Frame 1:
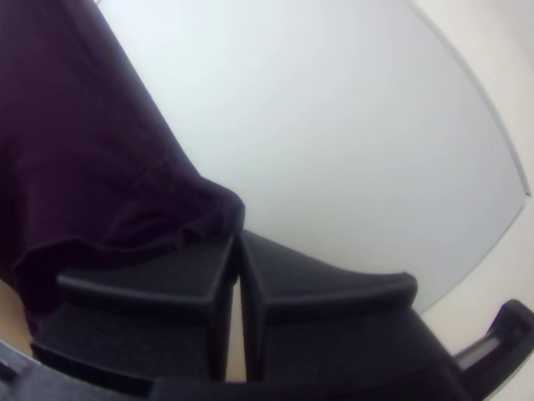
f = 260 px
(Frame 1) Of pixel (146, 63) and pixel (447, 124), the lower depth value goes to pixel (447, 124).
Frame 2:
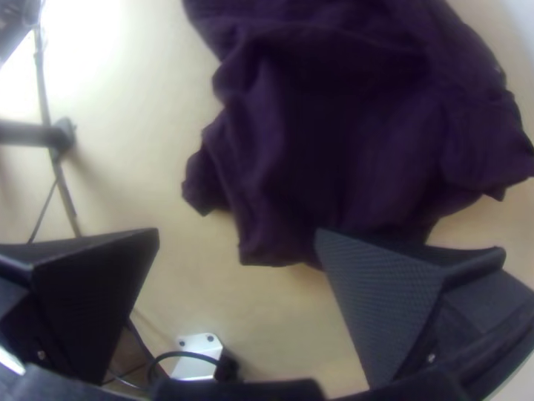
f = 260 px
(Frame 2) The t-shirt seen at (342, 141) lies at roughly 0.211 metres from the camera.
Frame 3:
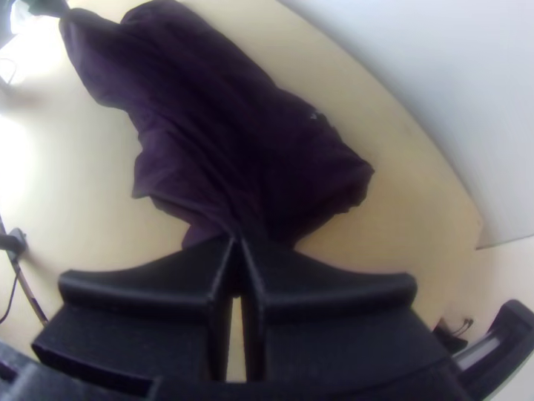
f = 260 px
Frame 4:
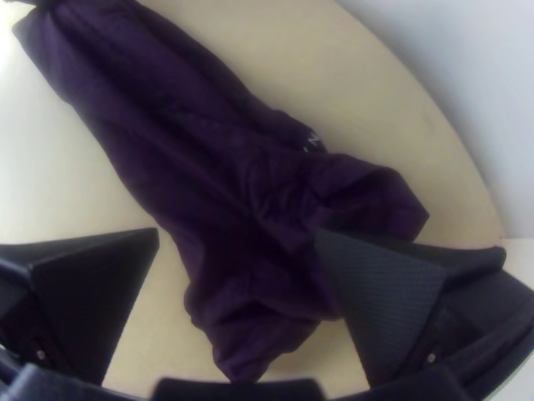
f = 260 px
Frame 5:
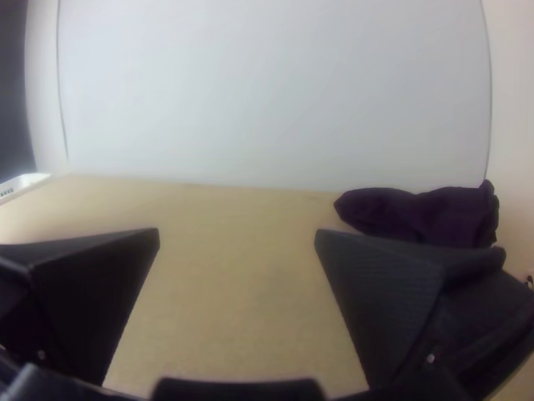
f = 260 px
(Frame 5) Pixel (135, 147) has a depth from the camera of 0.829 metres.
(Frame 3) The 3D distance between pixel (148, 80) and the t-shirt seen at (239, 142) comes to 0.175 metres.
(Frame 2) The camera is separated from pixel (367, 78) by 0.204 metres.
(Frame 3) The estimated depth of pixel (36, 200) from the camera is 0.290 metres.
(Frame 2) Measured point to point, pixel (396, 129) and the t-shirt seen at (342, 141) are 0.055 metres apart.
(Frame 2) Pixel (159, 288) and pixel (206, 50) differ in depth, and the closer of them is pixel (206, 50).
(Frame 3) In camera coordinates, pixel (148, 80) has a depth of 0.329 metres.
